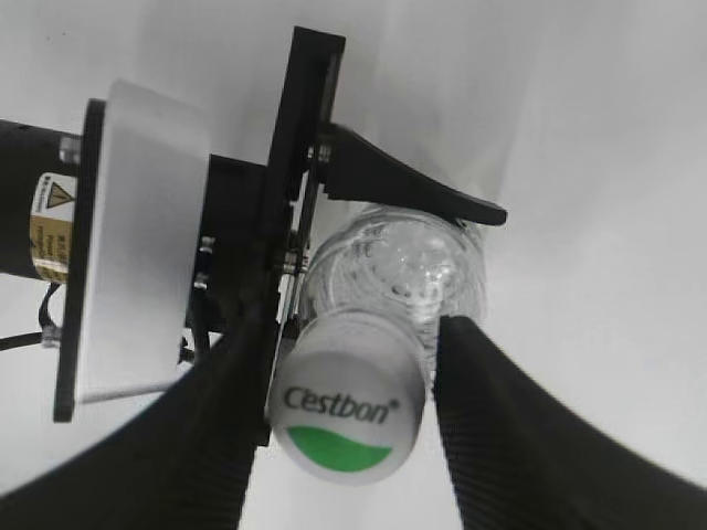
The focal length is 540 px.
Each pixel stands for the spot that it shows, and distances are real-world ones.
> Now find how far the spot at (2,327) is from the spot at (506,328).
approx 31 cm
> Distance between the cap at (346,414) and the spot at (668,343) please
Approximately 21 cm.
> How far is it from the spot at (678,65) over to the spot at (183,490)?
25 cm or so.
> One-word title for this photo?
Gripper
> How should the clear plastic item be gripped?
Hold it gently around its sides so the thin plastic doesn't get crushed.
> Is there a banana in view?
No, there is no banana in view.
> Would you say the cap at (346,414) sits under 6 cm away from the camera? Answer yes or no.
No
